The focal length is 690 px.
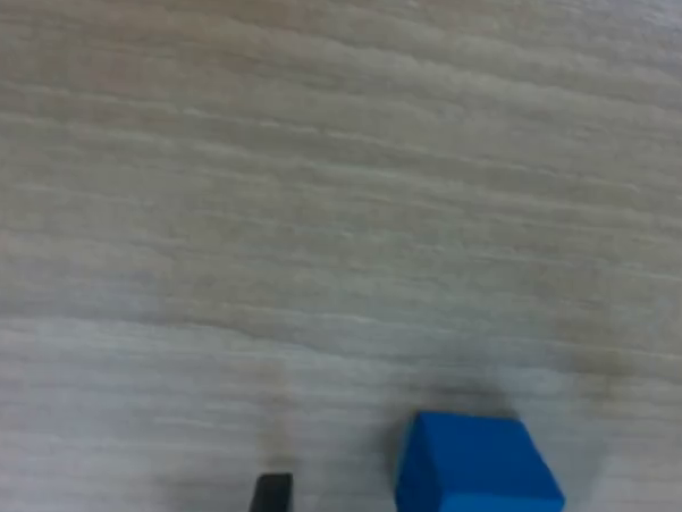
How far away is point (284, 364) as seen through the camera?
0.147m

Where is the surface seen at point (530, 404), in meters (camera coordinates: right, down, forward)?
(0.043, 0.034, 0.158)

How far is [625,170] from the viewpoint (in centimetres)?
13.7

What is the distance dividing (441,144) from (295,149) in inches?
1.09

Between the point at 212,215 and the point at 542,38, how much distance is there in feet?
0.225

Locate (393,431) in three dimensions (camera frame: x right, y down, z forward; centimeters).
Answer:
(1.2, 4.0, 15.7)

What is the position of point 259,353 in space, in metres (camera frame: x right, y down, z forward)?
(-0.017, 0.020, 0.145)

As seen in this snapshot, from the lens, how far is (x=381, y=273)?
14.1 cm

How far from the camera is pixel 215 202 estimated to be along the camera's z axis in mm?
131

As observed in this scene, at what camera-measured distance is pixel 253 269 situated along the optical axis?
137mm

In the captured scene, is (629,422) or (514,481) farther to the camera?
(629,422)

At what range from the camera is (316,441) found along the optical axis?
6.14 inches

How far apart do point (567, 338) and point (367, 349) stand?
44 mm

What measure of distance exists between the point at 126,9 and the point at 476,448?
10.8 centimetres

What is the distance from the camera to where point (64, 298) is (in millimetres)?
136

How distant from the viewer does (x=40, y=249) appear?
0.131m

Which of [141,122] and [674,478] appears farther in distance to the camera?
[674,478]

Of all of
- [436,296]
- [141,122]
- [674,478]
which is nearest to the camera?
[141,122]

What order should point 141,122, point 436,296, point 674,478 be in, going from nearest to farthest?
1. point 141,122
2. point 436,296
3. point 674,478

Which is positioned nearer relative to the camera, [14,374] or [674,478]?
[14,374]

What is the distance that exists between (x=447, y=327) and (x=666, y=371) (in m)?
0.053

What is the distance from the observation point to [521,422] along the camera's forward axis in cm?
15.8

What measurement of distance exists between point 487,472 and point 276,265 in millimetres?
59
